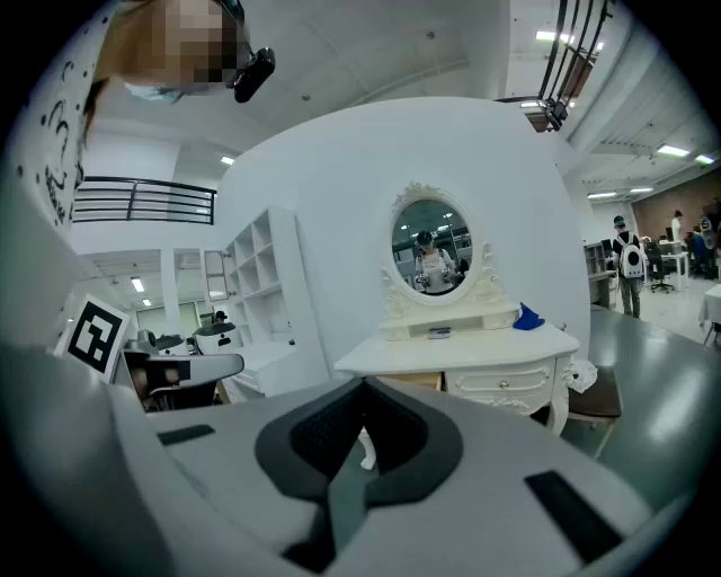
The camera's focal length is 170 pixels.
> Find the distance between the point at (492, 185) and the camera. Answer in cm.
Around 69.3 cm.
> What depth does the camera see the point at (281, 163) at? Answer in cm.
The point at (281, 163) sits about 145.4 cm away.
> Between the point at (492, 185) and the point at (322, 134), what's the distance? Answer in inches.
Close to 55.6 in.
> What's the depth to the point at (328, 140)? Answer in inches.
Maybe 45.1 in.
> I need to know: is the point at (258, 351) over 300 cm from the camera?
no
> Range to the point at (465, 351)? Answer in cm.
It's 58.3 cm away.
